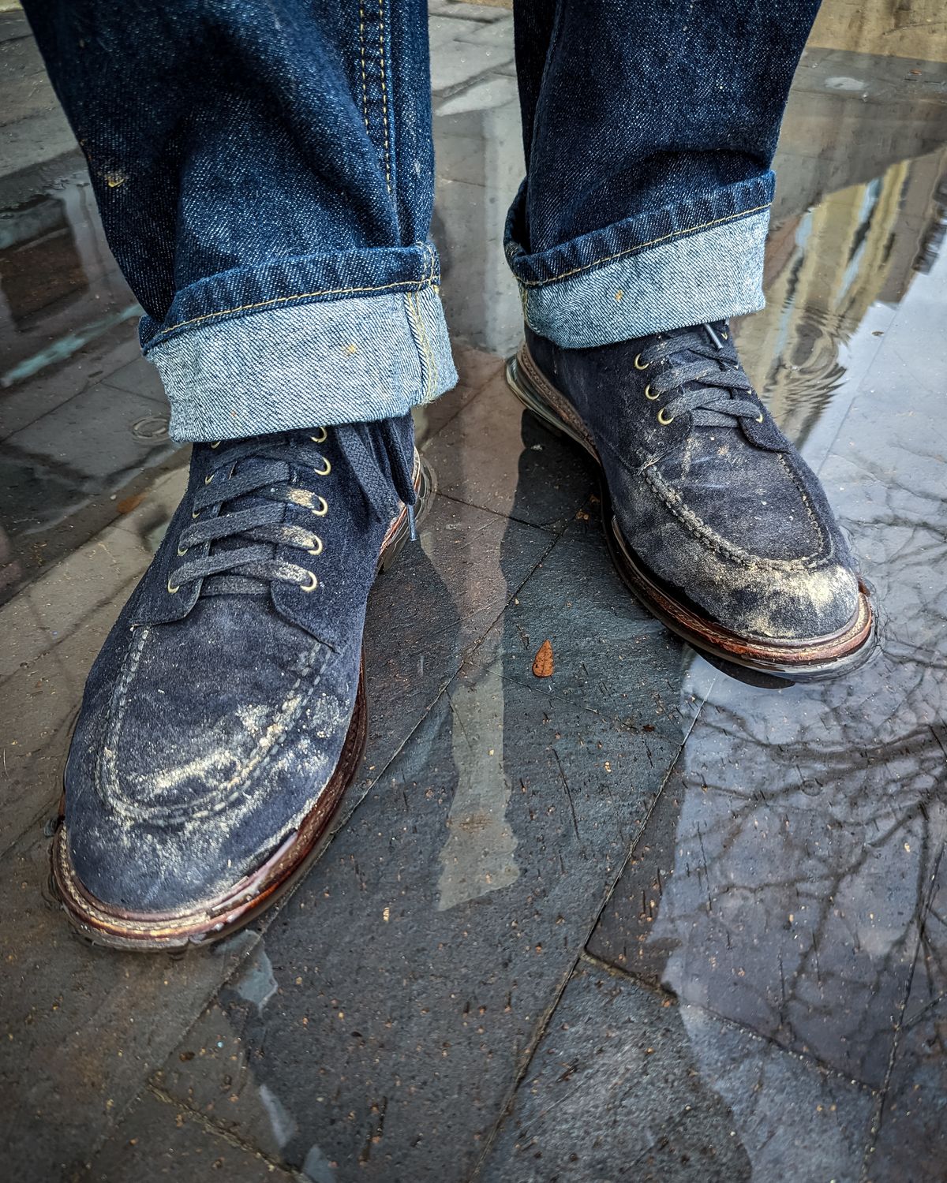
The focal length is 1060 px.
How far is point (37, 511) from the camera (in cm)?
60.9
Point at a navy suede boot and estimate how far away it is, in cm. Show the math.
Position in the image: (232, 685)
Opposite edges: (123, 946), (350, 425)
Apparent size = √((350 − 123)² + (946 − 425)²) = 568 px
Real size ≈ 23.7 cm
Distance from the camera = focal length × real size / apparent size = 1060 × 23.7 / 568 = 44.2 cm
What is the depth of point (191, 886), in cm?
40.8
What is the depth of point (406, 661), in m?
0.519
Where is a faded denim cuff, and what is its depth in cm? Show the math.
Position in the image: (302, 345)
Opposite edges: (158, 369), (442, 319)
Apparent size = √((442 − 158)² + (369 − 319)²) = 288 px
Real size ≈ 12.4 cm
Distance from the camera = focal length × real size / apparent size = 1060 × 12.4 / 288 = 45.6 cm
